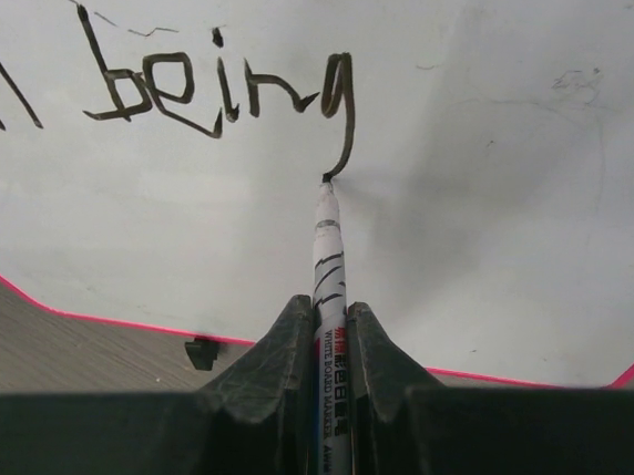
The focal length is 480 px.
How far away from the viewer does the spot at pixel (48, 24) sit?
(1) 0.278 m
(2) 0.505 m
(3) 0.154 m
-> (3)
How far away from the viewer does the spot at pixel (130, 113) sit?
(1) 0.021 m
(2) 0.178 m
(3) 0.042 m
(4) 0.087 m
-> (2)
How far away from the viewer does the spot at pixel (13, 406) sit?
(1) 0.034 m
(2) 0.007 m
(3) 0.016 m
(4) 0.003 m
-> (1)
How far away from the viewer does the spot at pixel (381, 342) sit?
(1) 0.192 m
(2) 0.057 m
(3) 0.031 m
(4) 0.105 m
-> (4)
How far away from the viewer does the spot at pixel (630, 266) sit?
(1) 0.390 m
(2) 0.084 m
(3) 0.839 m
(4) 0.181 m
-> (4)
